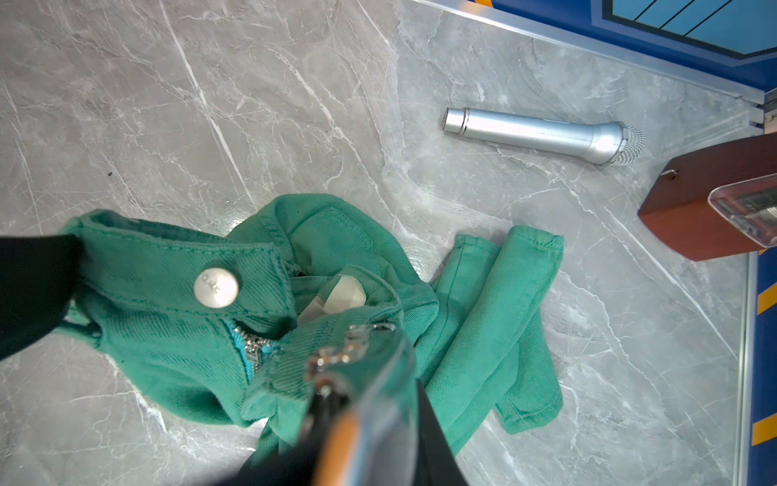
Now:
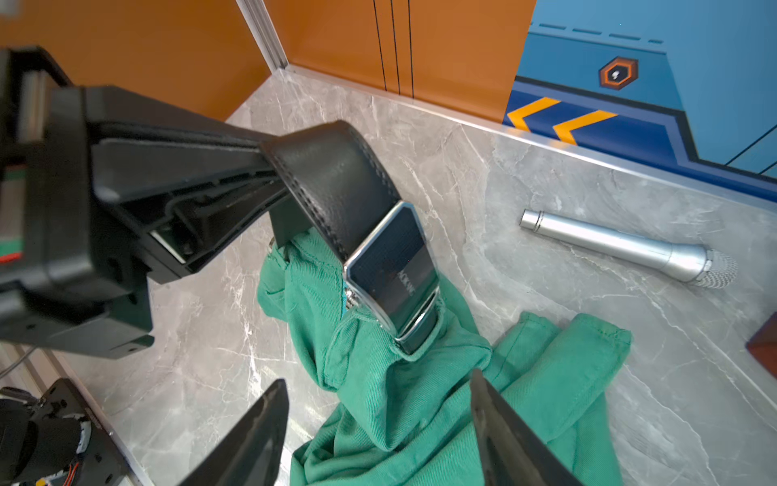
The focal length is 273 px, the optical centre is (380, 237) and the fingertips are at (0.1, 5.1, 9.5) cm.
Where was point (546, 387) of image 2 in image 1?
[495, 322]
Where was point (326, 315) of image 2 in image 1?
[218, 378]
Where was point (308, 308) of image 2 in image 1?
[180, 377]
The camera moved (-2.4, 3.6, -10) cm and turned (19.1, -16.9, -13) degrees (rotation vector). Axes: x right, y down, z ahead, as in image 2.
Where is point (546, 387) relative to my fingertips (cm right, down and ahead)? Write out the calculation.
Same point in image 1: (495, 322)
Lens distortion: small
With the camera's turn undone = (495, 322) rotated by (-19.1, 16.9, 13) degrees = (603, 523)
Shift in y = 523 - 387 = 136 px
Pixels from centre = 523 - 237 = 286 px
Depth = (focal length * move down - pixels from centre * move ahead) / shift = (273 * 3.6 - 286 * (-10)) / 136 = (982.8 - (-2860)) / 136 = 3842.8 / 136 = 28.3 cm
Right of the camera ≈ 17.3 cm
Down from the camera ≈ 14.6 cm
Offset = (right, down, depth) - fingertips = (17.3, 14.6, 28.3) - (0.1, 5.1, 9.5) = (17.2, 9.5, 18.8) cm
Between the fingers? no
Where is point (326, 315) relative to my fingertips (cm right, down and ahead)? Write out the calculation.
Same point in image 1: (218, 378)
Lens distortion: small
With the camera's turn undone = (218, 378) rotated by (-19.1, 16.9, 13) degrees = (252, 447)
Shift in y = 447 - 315 = 132 px
Pixels from centre = 447 - 237 = 210 px
Depth = (focal length * move down - pixels from centre * move ahead) / shift = (273 * 3.6 - 210 * (-10)) / 132 = (982.8 - (-2100)) / 132 = 3082.8 / 132 = 23.4 cm
Right of the camera ≈ -4.6 cm
Down from the camera ≈ 6.2 cm
Offset = (right, down, depth) - fingertips = (-4.6, 6.2, 23.4) - (0.1, 5.1, 9.5) = (-4.7, 1.1, 13.9) cm
Between the fingers? no
